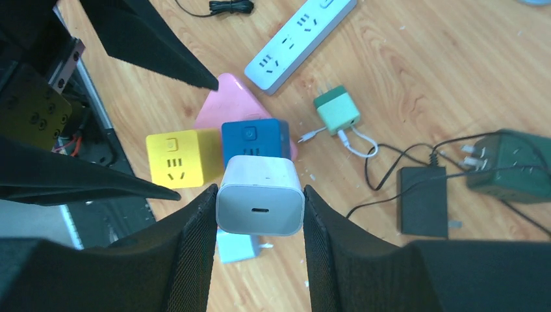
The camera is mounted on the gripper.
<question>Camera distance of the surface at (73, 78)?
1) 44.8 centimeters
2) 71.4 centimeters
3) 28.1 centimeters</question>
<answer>1) 44.8 centimeters</answer>
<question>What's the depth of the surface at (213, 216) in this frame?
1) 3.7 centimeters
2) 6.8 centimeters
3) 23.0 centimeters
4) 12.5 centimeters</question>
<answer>4) 12.5 centimeters</answer>
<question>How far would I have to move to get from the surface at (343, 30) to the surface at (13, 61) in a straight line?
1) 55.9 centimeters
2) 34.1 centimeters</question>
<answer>2) 34.1 centimeters</answer>
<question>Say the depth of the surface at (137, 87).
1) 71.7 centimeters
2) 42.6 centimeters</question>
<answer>2) 42.6 centimeters</answer>
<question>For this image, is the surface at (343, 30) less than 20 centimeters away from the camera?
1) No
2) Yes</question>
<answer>1) No</answer>
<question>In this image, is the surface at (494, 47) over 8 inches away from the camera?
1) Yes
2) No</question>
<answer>1) Yes</answer>
